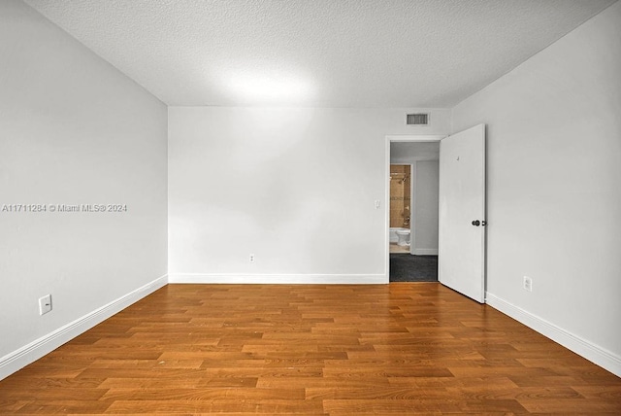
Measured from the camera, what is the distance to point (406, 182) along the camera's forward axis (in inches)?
341

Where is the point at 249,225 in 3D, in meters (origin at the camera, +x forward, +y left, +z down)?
(4.12, 0.88, 0.26)

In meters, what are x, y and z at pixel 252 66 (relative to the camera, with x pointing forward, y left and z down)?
(2.83, 0.58, -1.41)

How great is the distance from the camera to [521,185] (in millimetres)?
2795

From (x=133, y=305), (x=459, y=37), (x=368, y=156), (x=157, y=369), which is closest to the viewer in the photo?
(x=157, y=369)

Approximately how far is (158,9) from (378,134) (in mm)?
2969

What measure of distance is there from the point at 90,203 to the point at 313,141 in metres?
2.71

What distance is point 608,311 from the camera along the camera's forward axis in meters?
2.00

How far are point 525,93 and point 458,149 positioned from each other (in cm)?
101

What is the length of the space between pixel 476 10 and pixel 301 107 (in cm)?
242

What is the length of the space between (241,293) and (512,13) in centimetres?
381

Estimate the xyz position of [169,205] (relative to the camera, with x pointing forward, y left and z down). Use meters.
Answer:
(4.08, 2.04, -0.04)

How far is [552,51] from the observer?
2443mm

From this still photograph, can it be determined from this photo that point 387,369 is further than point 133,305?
No

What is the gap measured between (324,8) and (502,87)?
2251 mm

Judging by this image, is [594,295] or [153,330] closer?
[594,295]

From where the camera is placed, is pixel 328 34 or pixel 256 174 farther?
pixel 256 174

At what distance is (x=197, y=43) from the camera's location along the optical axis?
2426 mm

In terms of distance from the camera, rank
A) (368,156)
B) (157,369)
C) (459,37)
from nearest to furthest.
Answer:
(157,369) < (459,37) < (368,156)

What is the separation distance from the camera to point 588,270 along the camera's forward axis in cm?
214

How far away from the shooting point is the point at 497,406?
1.60m

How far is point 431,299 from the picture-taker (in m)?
3.42

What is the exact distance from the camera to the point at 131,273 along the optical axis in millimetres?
3238
